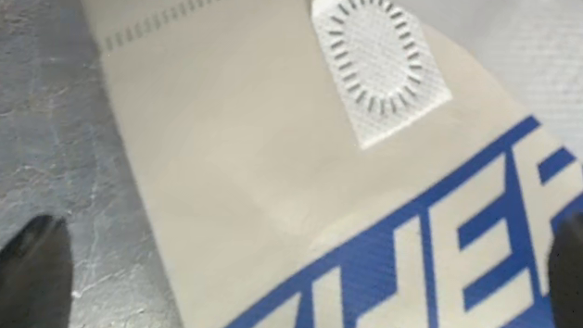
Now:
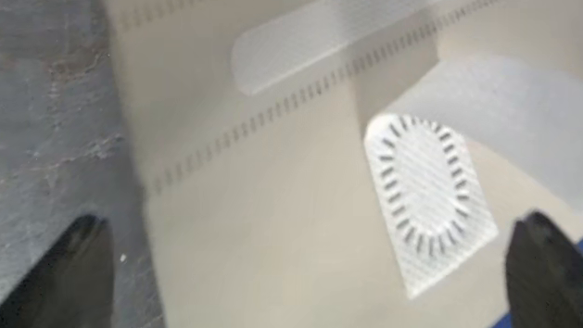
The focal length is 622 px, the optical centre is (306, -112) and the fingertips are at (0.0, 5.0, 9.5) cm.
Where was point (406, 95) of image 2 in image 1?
out of view
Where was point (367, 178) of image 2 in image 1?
[316, 49]
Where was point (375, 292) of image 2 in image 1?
[327, 142]
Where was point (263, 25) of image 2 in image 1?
out of view
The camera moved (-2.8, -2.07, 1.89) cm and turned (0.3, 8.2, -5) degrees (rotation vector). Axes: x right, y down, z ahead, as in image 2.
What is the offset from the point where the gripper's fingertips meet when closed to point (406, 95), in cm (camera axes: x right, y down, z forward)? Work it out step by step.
In image 1: out of view, so can't triangulate
Estimated depth ≈ 11.7 cm
Right of the camera ≈ 1.9 cm
Down from the camera ≈ 3.7 cm
Offset = (right, down, depth) − fingertips = (1.9, 3.7, 11.7) − (0.0, 5.0, 9.5) = (1.9, -1.3, 2.2) cm
Between the fingers? no
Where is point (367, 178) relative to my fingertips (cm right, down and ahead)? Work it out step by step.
In image 1: (316, 49)
Lens distortion: small
Without the rotation = (316, 49) rotated by (-0.3, -8.2, 5) degrees = (212, 50)
Parallax in x = 212 − 367 = -155 px
Pixels from centre = 212 − 306 = -94 px
Depth = (focal length × move right − pixels from centre × move ahead) ÷ parallax = (622 × (-2.8) − (-94) × 1.89) ÷ (-155) = (-1741.6 − (-177.66)) ÷ (-155) = -1563.94 ÷ (-155) = 10.1 cm
Right of the camera ≈ 1.0 cm
Down from the camera ≈ 4.4 cm
Offset = (right, down, depth) − fingertips = (1.0, 4.4, 10.1) − (0.0, 5.0, 9.5) = (1.0, -0.6, 0.6) cm
Between the fingers? maybe
